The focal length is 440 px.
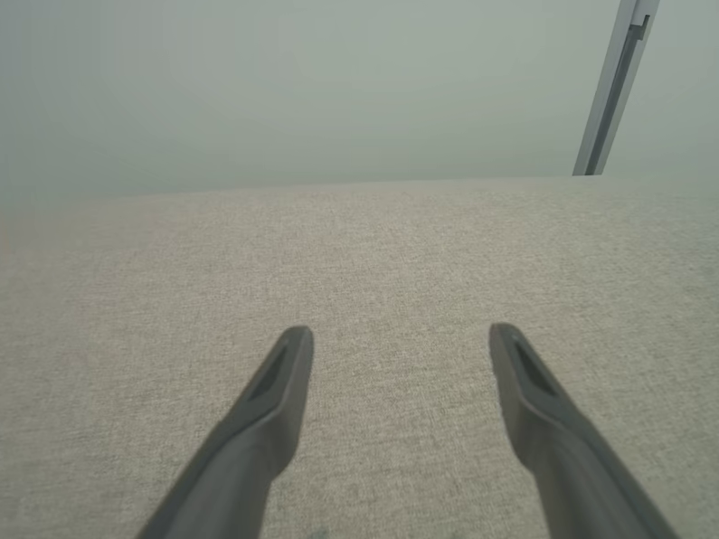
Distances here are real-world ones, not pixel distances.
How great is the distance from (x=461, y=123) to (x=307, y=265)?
0.521 m

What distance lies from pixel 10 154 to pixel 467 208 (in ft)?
2.073

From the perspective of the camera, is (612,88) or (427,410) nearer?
(427,410)

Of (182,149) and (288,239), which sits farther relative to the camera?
(182,149)

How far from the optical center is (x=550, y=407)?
0.074m

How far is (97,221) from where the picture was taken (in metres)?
0.346

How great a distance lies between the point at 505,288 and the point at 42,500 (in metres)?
0.231

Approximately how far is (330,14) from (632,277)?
1.706 ft

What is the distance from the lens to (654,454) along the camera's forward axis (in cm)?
16.4

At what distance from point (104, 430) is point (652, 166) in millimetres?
943

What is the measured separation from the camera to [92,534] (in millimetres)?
147

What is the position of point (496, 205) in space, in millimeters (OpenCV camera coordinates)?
(113, -53, 361)

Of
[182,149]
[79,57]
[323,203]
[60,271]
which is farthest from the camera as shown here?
[182,149]

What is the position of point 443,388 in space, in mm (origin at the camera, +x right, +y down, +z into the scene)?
(37, 53, 192)

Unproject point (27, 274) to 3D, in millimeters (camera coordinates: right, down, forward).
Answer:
(-197, 3, 279)

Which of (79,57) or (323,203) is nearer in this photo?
(323,203)

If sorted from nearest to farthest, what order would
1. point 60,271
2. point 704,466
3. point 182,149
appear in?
point 704,466, point 60,271, point 182,149

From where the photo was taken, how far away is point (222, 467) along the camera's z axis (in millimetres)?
66

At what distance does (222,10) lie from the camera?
0.584 m

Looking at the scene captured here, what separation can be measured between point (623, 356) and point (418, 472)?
0.408ft

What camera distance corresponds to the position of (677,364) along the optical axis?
0.202 metres

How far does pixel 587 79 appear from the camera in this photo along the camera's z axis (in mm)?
695

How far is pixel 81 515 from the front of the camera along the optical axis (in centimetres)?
15.2
